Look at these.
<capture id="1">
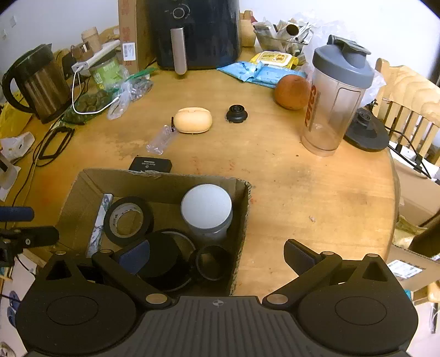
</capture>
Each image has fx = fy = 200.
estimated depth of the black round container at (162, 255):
8.0 inches.
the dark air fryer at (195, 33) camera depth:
16.4 inches.
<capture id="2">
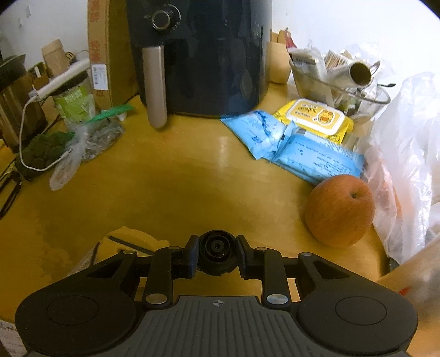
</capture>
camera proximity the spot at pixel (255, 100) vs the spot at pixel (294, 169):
The spot at pixel (294, 169).
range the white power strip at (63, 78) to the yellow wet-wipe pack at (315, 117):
18.9 inches.
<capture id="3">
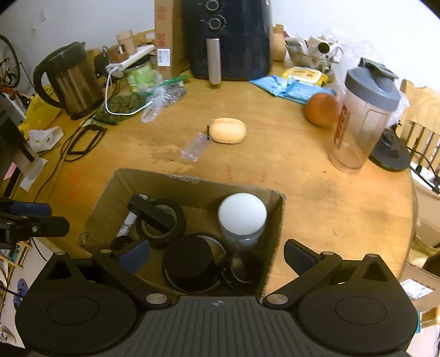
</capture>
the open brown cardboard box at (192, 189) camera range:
10.6 inches.
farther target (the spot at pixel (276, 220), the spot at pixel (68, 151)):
The spot at pixel (68, 151).
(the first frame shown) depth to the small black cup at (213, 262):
7.8 inches.
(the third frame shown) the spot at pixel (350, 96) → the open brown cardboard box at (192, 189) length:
10.3 inches.
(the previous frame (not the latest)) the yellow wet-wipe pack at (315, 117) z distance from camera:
11.5 inches.
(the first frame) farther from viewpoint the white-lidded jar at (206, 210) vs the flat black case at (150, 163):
The flat black case.
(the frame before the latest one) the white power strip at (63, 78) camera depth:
11.1 inches.
